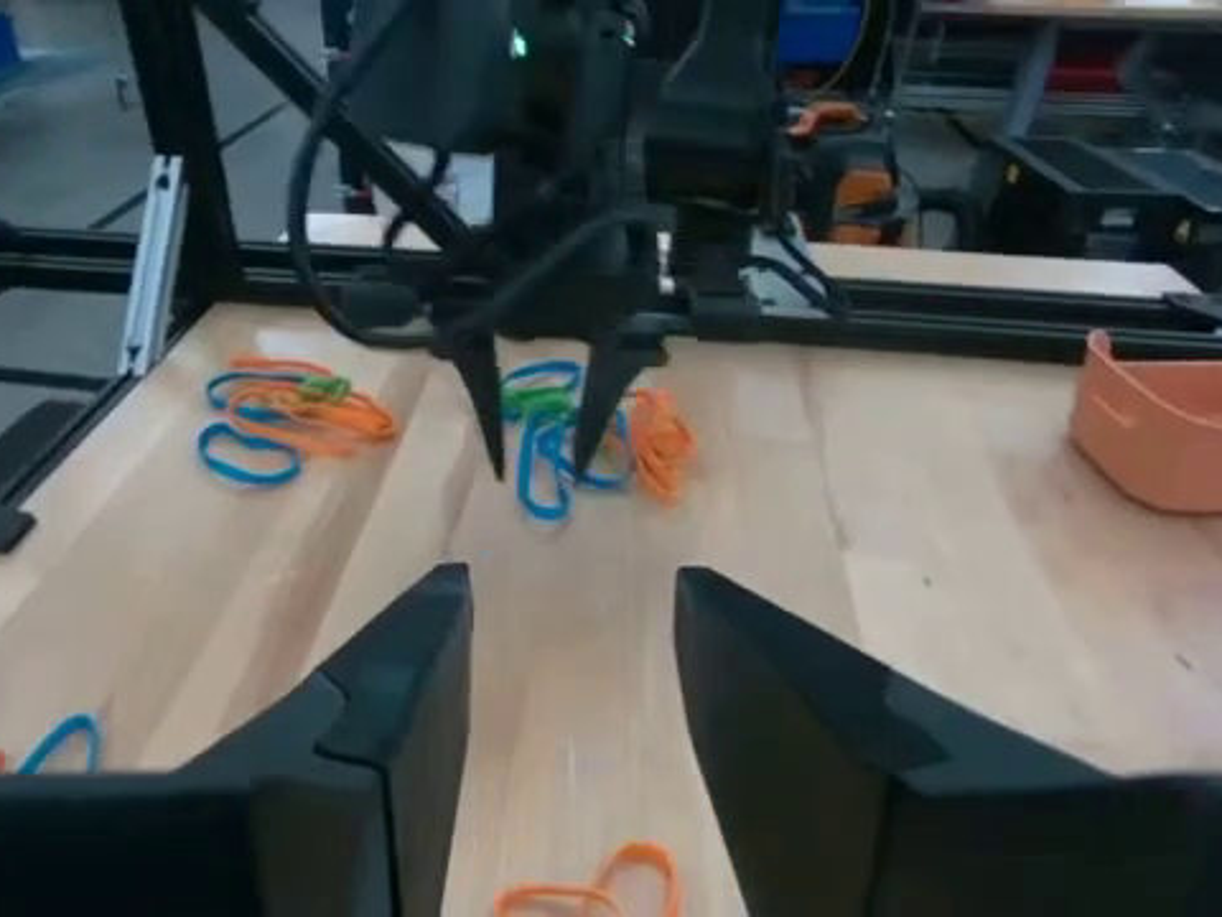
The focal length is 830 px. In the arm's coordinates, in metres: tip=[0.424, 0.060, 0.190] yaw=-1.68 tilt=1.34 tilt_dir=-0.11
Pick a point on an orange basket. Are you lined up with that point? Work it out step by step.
Orange basket: pixel (1187, 429)
Going straight down, the gripper lands: below the picture
Gap right in the picture ≈ 0.315 m
Gap up in the picture ≈ 0.252 m
Picture right, in the arm's axes = (cos(yaw), sin(yaw)) = (cos(-1.68), sin(-1.68)) = (-0.109, -0.994)
Picture up, in the arm's axes = (-sin(yaw), cos(yaw)) = (0.994, -0.109)
Move = gap right × picture right + gap up × picture up = 0.315 × (-0.109, -0.994) + 0.252 × (0.994, -0.109) = (0.216, -0.341) m
Target = tip + move = (0.424, 0.060) + (0.216, -0.341) = (0.640, -0.281) m
Distance to move = √(0.216² + (-0.341)²) = 0.404 m
Lined up (within 0.02 m)? 0.404 ≥ 0.02, so no
